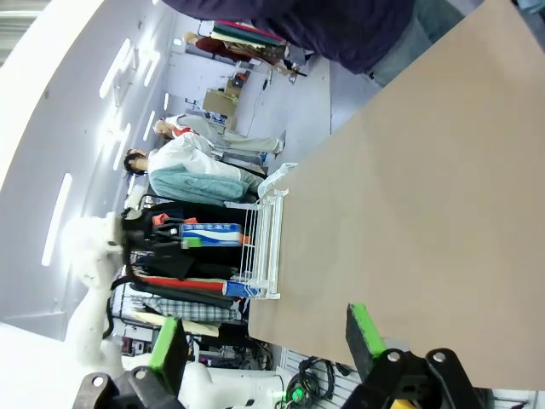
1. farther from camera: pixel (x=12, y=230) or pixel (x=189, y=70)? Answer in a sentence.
Pixel (x=189, y=70) is the farther one.
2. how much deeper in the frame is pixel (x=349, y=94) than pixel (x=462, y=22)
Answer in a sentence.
Pixel (x=349, y=94) is farther by 1.7 m.
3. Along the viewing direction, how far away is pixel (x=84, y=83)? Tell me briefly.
Roughly 2.7 m from the viewpoint.
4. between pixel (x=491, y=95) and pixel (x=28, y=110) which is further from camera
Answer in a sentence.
Pixel (x=28, y=110) is the farther one.
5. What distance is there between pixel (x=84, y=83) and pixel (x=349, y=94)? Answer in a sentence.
It comes to 2.7 m.
